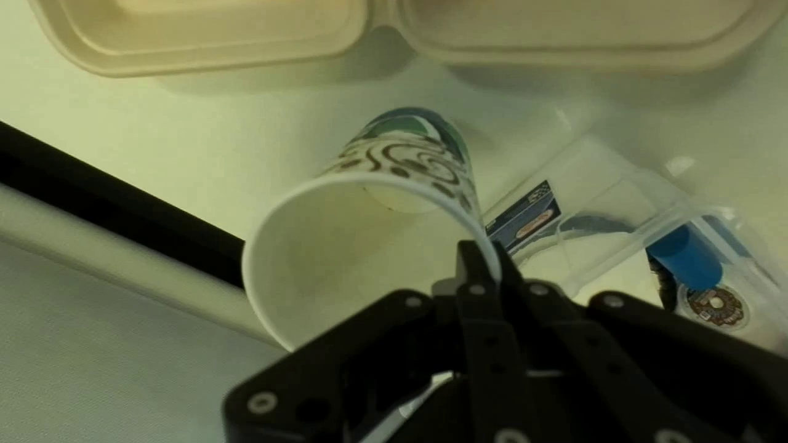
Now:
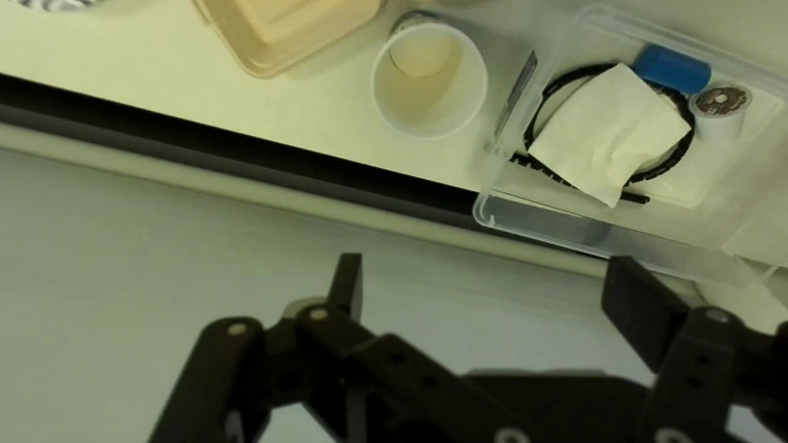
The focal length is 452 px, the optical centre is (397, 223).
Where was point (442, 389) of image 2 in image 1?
on the gripper
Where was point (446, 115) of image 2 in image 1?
[410, 249]
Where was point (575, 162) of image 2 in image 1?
hidden
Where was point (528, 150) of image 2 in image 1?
hidden
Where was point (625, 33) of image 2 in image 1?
[650, 193]
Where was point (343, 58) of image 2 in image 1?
[265, 87]
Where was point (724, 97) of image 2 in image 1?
[719, 302]
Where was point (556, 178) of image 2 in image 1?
hidden
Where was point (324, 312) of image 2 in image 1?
on the gripper
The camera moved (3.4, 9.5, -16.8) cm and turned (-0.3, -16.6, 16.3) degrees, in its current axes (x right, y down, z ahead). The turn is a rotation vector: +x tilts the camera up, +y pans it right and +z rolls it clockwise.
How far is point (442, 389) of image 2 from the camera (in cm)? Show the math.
Same point in image 1: it moves with the camera, so can't triangulate
Depth ~ 8.2 cm
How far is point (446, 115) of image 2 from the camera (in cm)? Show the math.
Same point in image 1: (410, 249)
Lens distortion: small
Corrected for the turn = (410, 249) rotated by (0.3, 16.6, -16.3) degrees = (551, 224)
Parallax in y = 224 - 115 = 109 px
Pixels from centre = 224 - 223 = 1 px
Depth = (focal length * move down - pixels from centre * move ahead) / parallax = (452 * 9.5 - 1 * (-16.8)) / 109 = (4294 - (-16.8)) / 109 = 4310.8 / 109 = 39.5 cm
